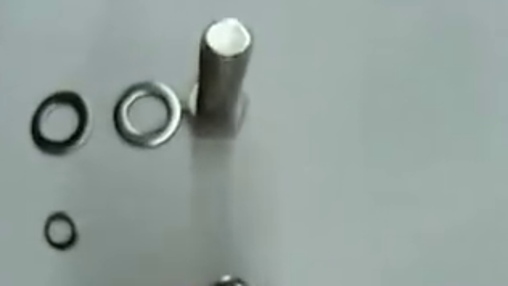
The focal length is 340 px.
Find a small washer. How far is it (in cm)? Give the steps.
Position in the image: (139, 90)
Endpoints: (114, 114), (180, 114)
Size in pixels = 180 - 114 = 66 px
Physical size ≈ 3.5 cm
Distance from the camera = focal length × physical size / size in pixels = 340 × 3.5 / 66 = 18.0 cm
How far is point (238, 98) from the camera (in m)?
0.154
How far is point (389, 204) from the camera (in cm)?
17.1
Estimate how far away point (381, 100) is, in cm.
19.0
